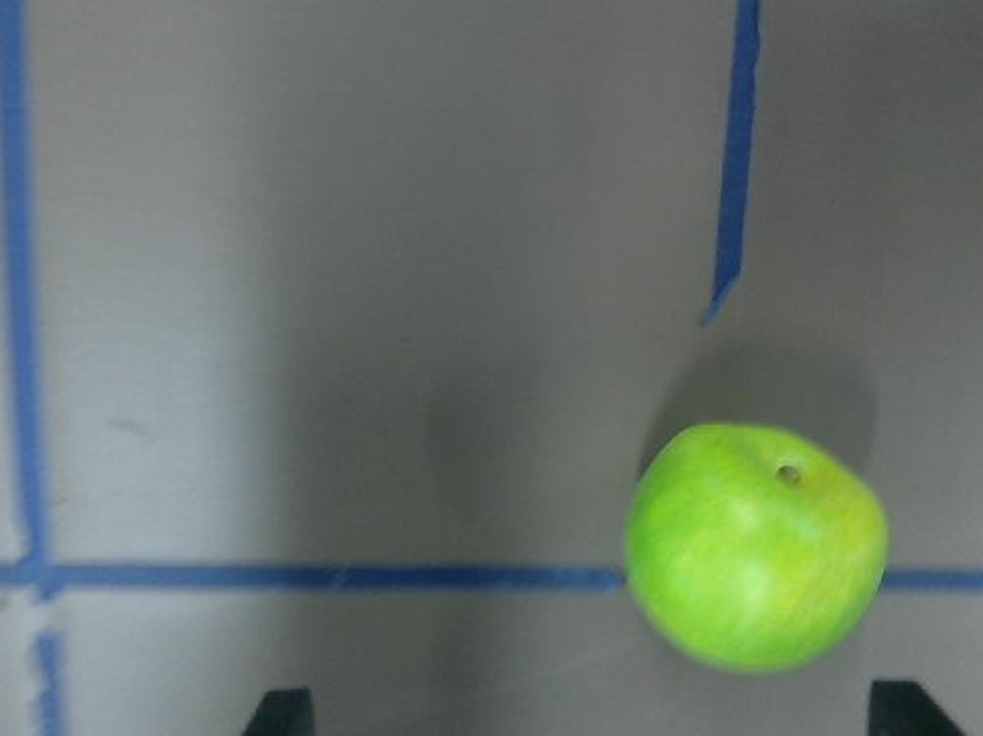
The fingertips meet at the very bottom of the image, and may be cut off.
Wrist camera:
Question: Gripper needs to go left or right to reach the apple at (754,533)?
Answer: Right

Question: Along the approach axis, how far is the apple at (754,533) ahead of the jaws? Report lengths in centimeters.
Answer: 12 centimeters

